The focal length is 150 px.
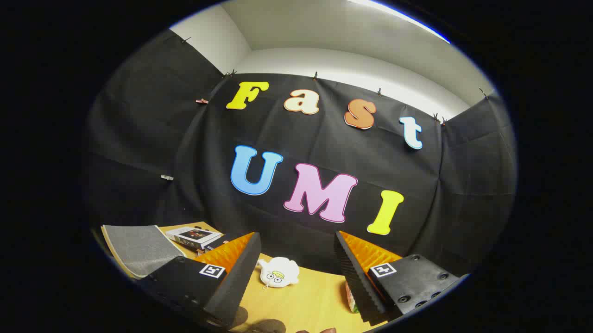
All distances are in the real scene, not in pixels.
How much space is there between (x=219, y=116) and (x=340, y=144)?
0.95 meters

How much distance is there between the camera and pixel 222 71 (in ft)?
3.64

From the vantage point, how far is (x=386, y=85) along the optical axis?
35.04 inches

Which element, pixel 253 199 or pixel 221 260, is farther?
pixel 253 199

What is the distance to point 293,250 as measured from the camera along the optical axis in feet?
2.52

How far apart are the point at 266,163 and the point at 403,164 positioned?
2.768 feet

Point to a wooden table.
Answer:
[305,300]

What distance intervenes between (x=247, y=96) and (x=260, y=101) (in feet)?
0.52

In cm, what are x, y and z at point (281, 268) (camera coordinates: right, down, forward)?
(-7.3, 42.5, 47.2)

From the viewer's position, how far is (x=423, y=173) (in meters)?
0.76

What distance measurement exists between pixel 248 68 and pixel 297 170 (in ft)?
4.43

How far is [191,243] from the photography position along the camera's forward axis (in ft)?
1.40

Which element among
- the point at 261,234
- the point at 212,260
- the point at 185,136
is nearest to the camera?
the point at 212,260

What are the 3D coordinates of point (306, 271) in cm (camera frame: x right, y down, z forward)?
(2.7, 55.9, 59.8)

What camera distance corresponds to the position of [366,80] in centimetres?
91.8

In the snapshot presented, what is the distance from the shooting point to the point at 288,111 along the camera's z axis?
3.073 feet

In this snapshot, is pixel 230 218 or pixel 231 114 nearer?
pixel 230 218

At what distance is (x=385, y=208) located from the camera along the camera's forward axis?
76.2 centimetres
